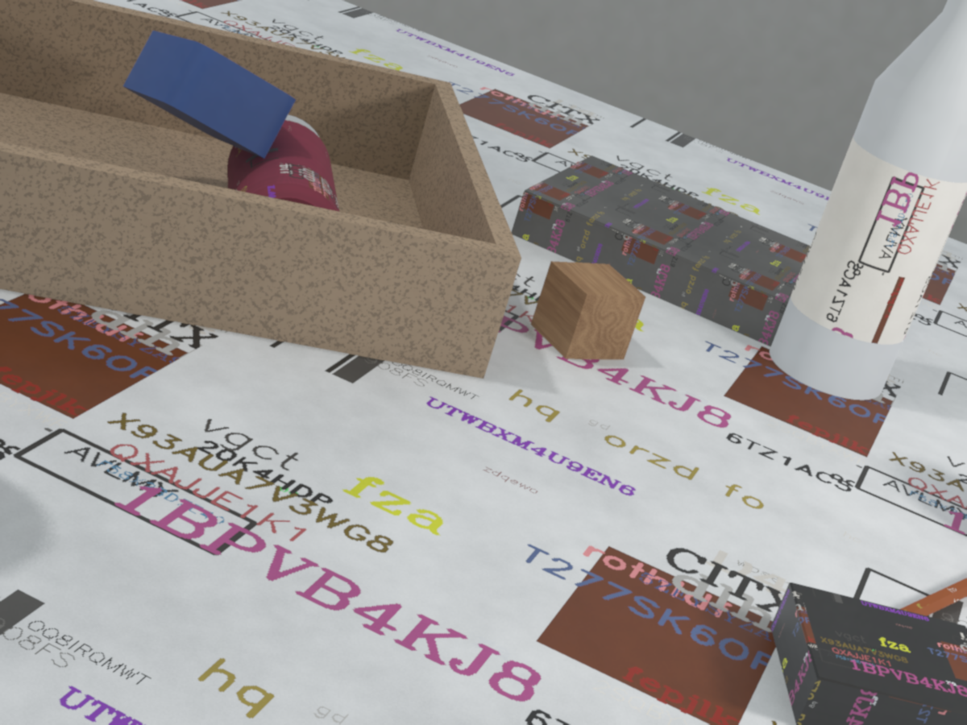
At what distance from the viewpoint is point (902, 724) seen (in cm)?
71.5

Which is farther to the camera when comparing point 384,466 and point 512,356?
point 512,356

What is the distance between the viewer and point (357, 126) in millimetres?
1161

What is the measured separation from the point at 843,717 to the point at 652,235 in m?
0.480

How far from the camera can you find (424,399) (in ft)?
2.933

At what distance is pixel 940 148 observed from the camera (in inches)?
38.91

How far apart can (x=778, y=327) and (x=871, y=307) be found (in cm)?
7.3

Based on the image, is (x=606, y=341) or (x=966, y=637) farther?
(x=606, y=341)

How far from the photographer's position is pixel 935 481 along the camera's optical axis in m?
0.984

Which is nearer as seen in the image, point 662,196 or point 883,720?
point 883,720

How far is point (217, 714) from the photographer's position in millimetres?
619

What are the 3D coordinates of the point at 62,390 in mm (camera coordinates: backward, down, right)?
(-797, 13, -199)

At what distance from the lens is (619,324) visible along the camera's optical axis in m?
0.998

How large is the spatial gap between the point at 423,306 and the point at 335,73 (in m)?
0.291

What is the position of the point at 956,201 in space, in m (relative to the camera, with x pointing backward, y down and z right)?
(-1.014, -0.097, 0.284)

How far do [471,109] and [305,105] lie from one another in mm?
270

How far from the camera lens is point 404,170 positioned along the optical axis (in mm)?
1181

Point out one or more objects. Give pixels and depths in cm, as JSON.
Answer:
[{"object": "tray", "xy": [209, 93], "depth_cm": 93.8}]
